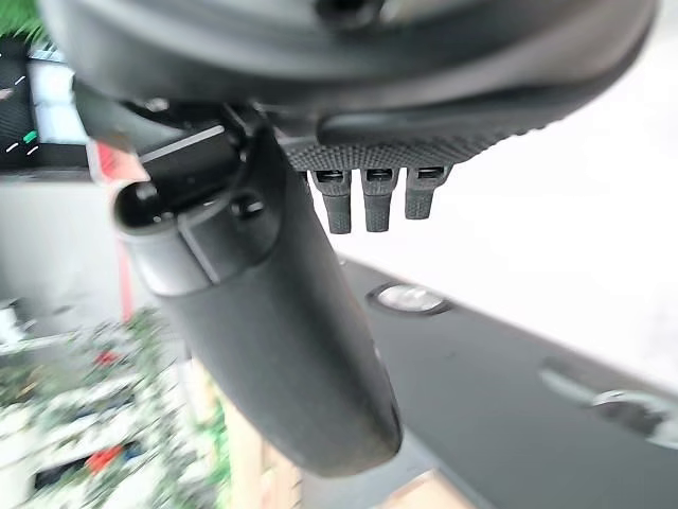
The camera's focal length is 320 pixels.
the point at [427, 346] farther than the point at [469, 393] by:
111 mm.
the point at [452, 461] farther than the point at [378, 413] by:
272 mm.
3D dist the point at [469, 393] to the point at [467, 146]:
459 mm.
distance from camera to the point at [239, 362]:
61 mm.
the point at [440, 319] depth value:
651 mm.
the point at [467, 146] observed depth:
75 mm.
